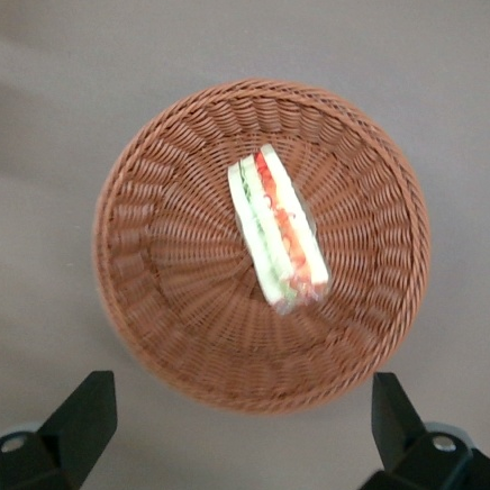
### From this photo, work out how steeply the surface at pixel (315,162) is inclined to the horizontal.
Approximately 6 degrees.

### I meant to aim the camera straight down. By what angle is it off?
Approximately 7 degrees.

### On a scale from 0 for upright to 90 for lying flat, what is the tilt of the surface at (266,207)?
Approximately 43 degrees.

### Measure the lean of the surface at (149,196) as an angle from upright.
Approximately 30 degrees.

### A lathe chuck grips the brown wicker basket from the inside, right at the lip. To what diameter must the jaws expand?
Approximately 27.3 cm.

